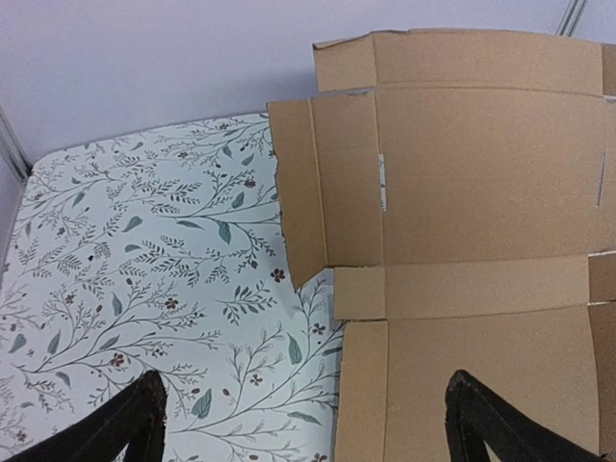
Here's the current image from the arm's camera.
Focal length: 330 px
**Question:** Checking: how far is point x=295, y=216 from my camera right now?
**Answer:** Approximately 292 mm.

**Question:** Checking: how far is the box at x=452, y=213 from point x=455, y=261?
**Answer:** Approximately 57 mm.

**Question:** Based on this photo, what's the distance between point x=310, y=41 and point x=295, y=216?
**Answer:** Approximately 351 mm.

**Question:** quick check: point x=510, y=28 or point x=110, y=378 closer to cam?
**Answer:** Point x=110, y=378.

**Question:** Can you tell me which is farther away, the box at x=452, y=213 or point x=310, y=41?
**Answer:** Point x=310, y=41.

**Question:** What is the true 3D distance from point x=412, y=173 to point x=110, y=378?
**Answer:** Approximately 373 mm.

